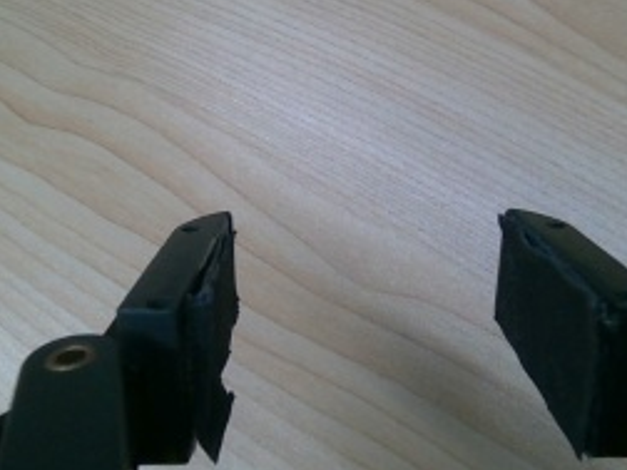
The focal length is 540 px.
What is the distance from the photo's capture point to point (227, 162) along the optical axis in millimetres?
172

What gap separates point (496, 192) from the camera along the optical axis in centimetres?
15.4

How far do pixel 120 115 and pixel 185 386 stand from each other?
138mm

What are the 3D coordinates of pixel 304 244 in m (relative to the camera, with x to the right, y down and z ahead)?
(-0.002, 0.003, 0.158)

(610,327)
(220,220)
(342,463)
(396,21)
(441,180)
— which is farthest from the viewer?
(396,21)

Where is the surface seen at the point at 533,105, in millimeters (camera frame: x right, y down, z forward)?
(67, -39, 162)

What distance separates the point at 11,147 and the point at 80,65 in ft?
0.126

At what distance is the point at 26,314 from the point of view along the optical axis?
16.5 centimetres

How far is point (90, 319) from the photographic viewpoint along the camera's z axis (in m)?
0.161

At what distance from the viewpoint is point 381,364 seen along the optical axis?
14.3 cm

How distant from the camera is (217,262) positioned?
0.283 ft

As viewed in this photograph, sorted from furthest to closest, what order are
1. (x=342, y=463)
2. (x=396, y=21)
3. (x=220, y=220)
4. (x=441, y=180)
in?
(x=396, y=21) → (x=441, y=180) → (x=342, y=463) → (x=220, y=220)

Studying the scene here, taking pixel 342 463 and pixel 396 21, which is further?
pixel 396 21

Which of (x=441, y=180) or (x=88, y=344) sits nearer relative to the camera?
(x=88, y=344)

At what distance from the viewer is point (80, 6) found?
8.13 inches

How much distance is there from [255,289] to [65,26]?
132 mm

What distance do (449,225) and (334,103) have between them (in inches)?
2.16

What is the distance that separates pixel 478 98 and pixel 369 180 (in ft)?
0.142

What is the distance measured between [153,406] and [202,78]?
0.452 ft

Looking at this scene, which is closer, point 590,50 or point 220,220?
point 220,220

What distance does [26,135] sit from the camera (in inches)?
7.44

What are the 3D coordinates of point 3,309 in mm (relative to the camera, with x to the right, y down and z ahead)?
(-95, 23, 167)

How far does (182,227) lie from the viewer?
0.096 m
